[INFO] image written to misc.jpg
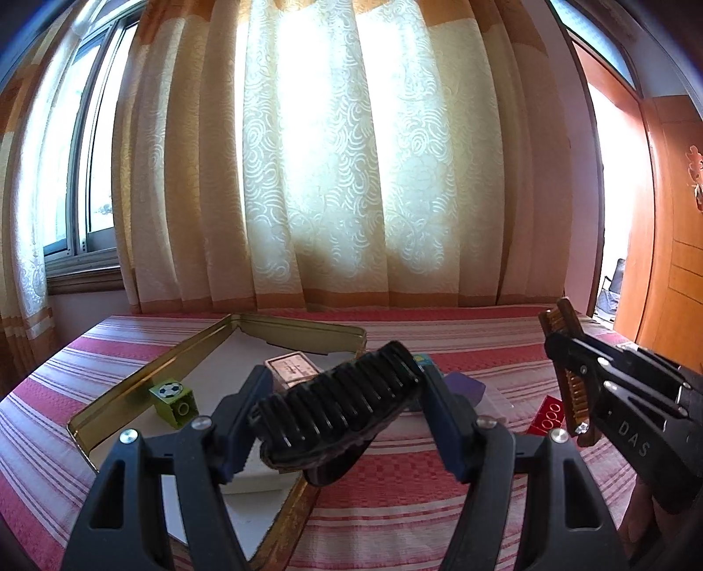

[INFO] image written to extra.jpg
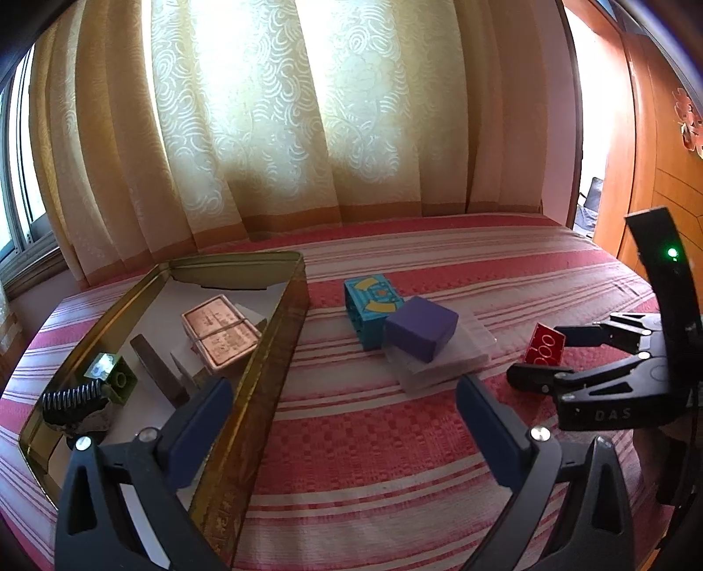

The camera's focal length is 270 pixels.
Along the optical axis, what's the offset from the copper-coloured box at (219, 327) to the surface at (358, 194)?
Roughly 10.1 inches.
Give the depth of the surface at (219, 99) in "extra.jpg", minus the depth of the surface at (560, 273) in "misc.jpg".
-8.9 inches.
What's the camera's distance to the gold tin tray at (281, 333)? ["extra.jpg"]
Roughly 7.4 inches.
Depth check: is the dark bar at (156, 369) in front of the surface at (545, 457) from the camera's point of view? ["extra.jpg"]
Nope.
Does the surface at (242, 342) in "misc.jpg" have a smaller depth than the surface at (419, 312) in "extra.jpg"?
Nope.
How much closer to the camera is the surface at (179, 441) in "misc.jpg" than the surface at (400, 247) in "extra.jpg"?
12.2 inches.
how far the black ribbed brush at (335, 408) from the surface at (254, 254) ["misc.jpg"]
Roughly 16.5 inches.
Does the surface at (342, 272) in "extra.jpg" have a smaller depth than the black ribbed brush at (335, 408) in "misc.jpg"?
Nope.
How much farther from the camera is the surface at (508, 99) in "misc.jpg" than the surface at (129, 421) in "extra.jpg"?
8.5 inches.
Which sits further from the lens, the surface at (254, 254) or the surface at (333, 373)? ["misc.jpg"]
The surface at (254, 254).
